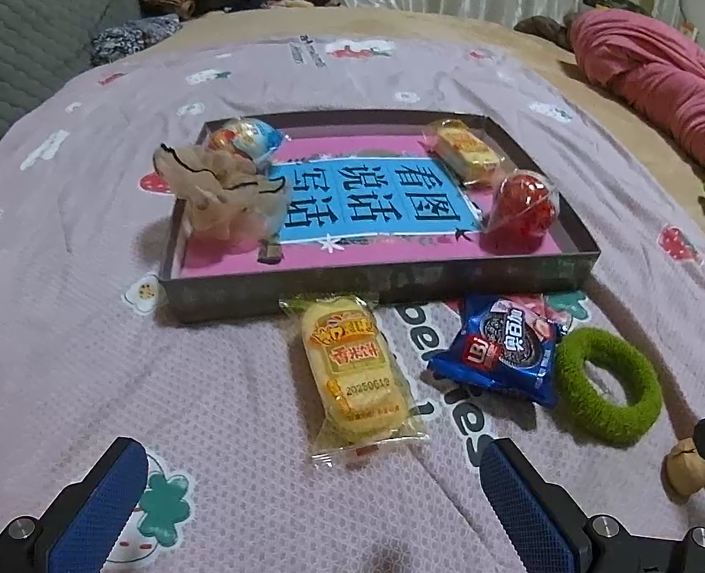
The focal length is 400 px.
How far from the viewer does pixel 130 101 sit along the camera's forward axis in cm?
47.6

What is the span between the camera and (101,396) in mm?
183

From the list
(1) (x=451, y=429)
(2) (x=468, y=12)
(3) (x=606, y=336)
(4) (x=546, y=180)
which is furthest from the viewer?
(2) (x=468, y=12)

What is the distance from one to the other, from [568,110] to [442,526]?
63.4 cm

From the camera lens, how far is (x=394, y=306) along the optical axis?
0.250 meters

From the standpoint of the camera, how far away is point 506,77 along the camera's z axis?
608 mm

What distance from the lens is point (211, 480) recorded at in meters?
0.160

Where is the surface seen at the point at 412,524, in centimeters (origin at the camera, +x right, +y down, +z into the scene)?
(2.8, 10.2, 15.0)

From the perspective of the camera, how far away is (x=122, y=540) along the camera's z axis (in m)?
0.130

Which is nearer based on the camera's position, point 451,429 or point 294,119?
point 451,429

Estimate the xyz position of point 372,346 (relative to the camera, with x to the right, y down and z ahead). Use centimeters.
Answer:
(1.0, 2.9, 19.3)

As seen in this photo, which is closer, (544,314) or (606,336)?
(606,336)

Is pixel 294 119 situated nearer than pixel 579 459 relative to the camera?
No

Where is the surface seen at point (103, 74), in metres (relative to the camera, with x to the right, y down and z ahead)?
(-0.484, -0.447, 0.611)

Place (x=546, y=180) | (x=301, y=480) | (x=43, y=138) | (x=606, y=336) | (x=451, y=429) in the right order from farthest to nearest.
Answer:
(x=43, y=138)
(x=546, y=180)
(x=606, y=336)
(x=451, y=429)
(x=301, y=480)

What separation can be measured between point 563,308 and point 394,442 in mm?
161

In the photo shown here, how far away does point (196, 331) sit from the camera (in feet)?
0.745

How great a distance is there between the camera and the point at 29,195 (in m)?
0.320

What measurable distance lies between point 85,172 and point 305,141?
0.781 ft

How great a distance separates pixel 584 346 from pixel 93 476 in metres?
0.237

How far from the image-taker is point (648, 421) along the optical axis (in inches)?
6.53

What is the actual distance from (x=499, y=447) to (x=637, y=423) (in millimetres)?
132

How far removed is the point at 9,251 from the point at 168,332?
0.205 meters
